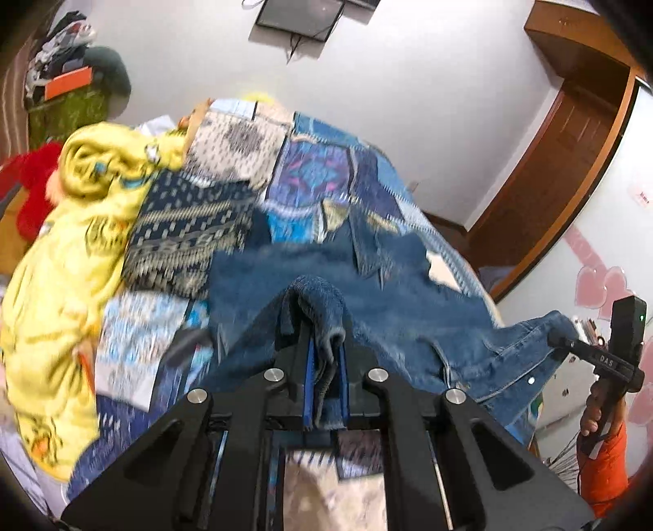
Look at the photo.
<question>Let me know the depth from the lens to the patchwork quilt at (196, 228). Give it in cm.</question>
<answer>Estimated at 34.1 cm.</answer>
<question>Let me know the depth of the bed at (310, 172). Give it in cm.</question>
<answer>Estimated at 59.3 cm.</answer>
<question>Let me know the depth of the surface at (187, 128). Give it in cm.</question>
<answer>Estimated at 46.8 cm.</answer>
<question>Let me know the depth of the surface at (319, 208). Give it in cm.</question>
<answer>Estimated at 47.7 cm.</answer>
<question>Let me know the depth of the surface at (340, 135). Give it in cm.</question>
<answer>Estimated at 78.9 cm.</answer>
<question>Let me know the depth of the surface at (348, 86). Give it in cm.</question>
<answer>Estimated at 122.4 cm.</answer>
